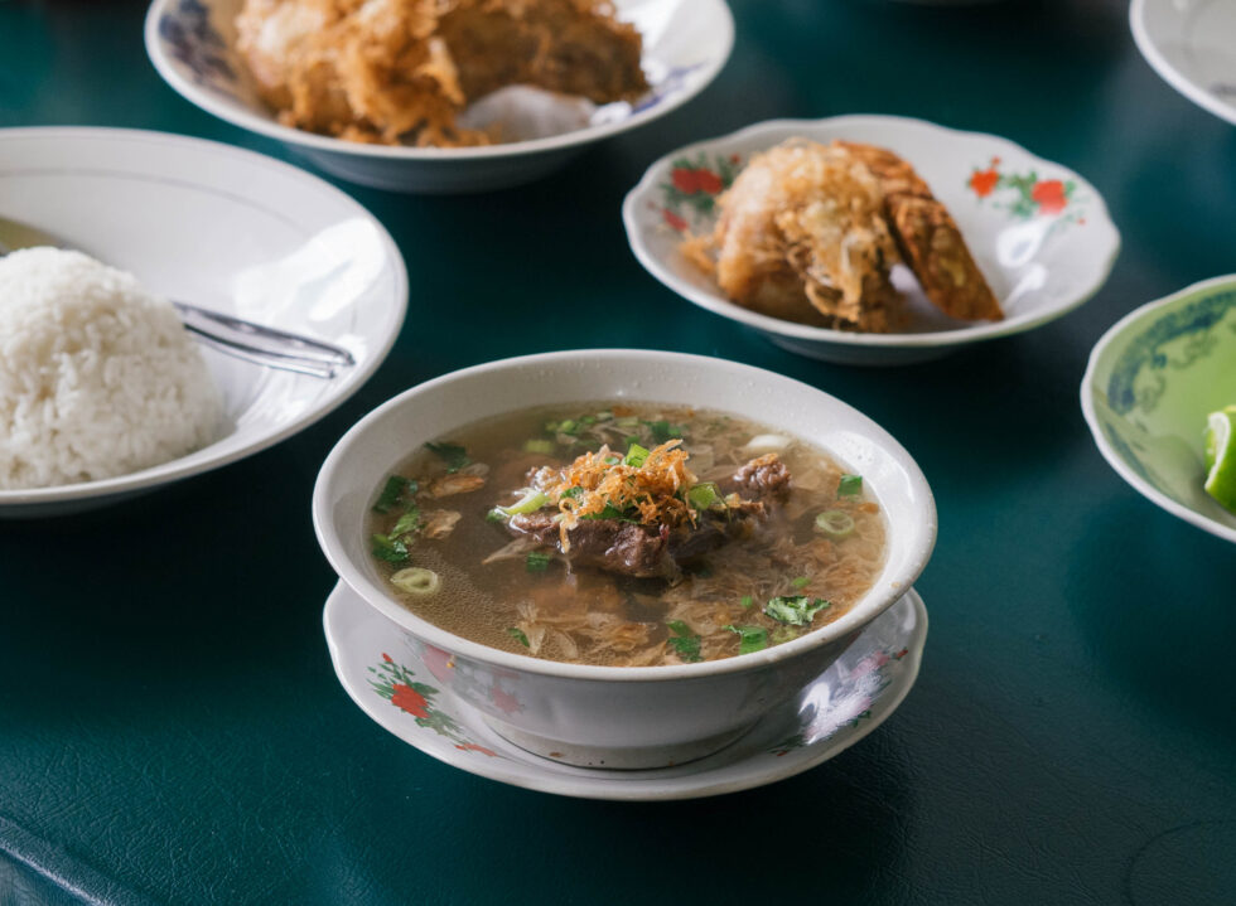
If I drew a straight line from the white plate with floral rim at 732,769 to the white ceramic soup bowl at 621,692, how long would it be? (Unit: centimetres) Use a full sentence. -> The distance of the white plate with floral rim at 732,769 from the white ceramic soup bowl at 621,692 is about 4.5 cm.
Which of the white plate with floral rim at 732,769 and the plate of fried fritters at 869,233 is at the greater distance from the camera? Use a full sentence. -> Of the pair the white plate with floral rim at 732,769 and the plate of fried fritters at 869,233, the one farther out is the plate of fried fritters.
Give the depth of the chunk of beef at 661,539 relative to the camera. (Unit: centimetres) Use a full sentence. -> The camera is separated from the chunk of beef at 661,539 by 50.0 cm.
